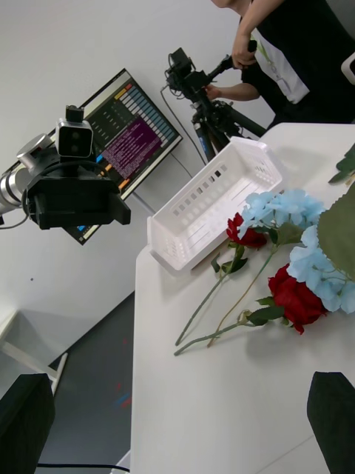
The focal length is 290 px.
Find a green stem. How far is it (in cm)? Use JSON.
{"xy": [233, 326], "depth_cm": 48.8}
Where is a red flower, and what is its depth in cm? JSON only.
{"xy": [299, 304], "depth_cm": 36.2}
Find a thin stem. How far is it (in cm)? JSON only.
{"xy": [203, 301], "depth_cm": 60.6}
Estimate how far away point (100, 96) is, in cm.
204.0
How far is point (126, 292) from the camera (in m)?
2.91
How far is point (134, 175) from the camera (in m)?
2.16
